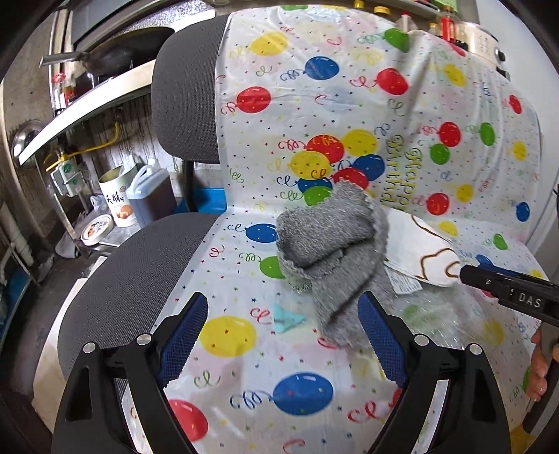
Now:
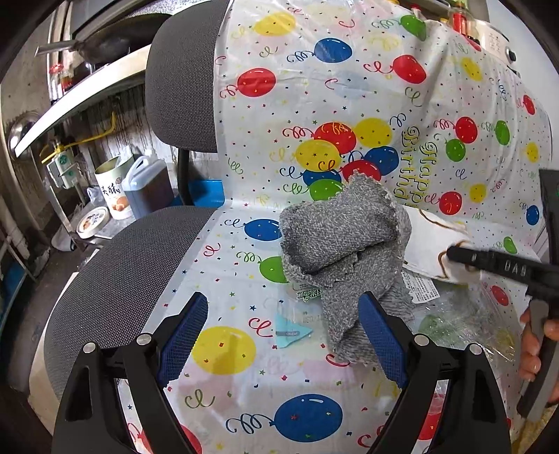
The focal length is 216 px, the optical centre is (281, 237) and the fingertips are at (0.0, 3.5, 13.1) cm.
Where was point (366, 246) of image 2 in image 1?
[349, 243]
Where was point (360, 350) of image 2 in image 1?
[346, 332]
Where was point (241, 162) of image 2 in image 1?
[242, 173]
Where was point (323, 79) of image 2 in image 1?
[313, 95]
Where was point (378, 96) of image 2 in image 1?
[363, 109]
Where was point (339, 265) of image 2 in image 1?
[328, 260]
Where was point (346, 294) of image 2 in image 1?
[333, 284]
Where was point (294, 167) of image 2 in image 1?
[289, 176]
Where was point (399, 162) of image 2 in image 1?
[385, 168]
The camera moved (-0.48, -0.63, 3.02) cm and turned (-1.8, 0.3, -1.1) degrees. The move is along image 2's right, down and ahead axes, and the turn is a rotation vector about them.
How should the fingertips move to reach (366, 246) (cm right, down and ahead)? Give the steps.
In image 1: (349, 243)
Lens distortion: too large to triangulate
Estimated depth ≈ 15.4 cm
Right of the camera ≈ 6.4 cm
Down from the camera ≈ 0.6 cm
Offset = (right, down, depth) - fingertips = (6.4, 0.6, 15.4) - (0.0, 3.5, 13.1) = (6.4, -2.9, 2.3) cm
Would the fingertips close on that exact spot? no
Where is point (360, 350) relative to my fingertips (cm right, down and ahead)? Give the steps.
In image 1: (346, 332)
Lens distortion: too large to triangulate
Estimated depth ≈ 12.9 cm
Right of the camera ≈ 5.5 cm
Down from the camera ≈ 7.9 cm
Offset = (right, down, depth) - fingertips = (5.5, 7.9, 12.9) - (0.0, 3.5, 13.1) = (5.5, 4.4, -0.2) cm
Would the fingertips close on that exact spot? no
